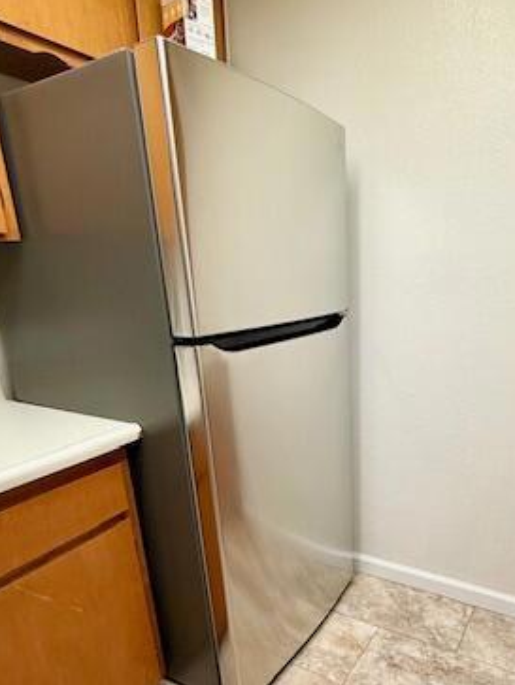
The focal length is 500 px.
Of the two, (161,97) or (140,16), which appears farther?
(140,16)

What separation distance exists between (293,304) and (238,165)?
13.5 inches

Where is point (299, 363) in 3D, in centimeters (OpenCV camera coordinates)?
(12, 7, 137)

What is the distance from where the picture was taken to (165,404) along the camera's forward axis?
1170 mm

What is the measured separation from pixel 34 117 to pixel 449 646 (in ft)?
6.05

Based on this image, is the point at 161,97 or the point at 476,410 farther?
the point at 476,410

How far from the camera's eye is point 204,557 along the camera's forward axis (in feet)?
3.88

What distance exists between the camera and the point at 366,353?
5.69ft

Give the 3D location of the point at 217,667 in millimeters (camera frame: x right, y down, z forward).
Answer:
(-114, 896, 1246)

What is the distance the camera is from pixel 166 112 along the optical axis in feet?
3.46

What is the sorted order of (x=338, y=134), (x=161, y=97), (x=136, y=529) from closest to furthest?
(x=161, y=97), (x=136, y=529), (x=338, y=134)

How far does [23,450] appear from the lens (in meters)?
1.09

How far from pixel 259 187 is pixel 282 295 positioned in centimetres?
24

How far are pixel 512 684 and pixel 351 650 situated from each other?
508 millimetres

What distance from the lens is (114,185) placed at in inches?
45.7

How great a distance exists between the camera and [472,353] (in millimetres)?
1519

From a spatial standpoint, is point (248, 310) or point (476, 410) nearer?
point (248, 310)

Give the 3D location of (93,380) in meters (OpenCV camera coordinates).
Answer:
(-0.40, 0.11, 1.31)

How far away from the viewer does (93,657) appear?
44.9 inches

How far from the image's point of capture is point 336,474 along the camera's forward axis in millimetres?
1606

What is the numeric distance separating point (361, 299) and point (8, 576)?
1.28 meters

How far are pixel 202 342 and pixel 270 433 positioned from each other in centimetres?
32

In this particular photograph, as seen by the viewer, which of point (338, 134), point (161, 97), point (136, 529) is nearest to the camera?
point (161, 97)
